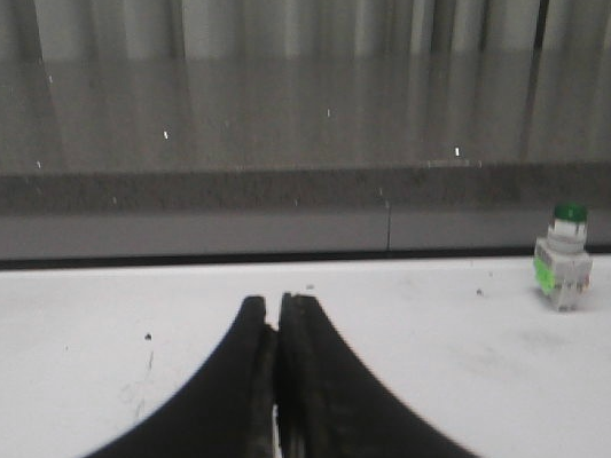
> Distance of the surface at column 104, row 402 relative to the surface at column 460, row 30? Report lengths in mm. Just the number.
948
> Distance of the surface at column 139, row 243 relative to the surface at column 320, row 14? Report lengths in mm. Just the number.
711
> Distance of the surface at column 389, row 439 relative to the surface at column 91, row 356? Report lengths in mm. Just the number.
385
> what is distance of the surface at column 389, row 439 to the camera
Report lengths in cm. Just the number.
7.1
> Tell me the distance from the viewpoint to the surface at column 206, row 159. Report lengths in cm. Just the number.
51.9
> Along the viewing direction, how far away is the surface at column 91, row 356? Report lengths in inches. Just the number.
16.2
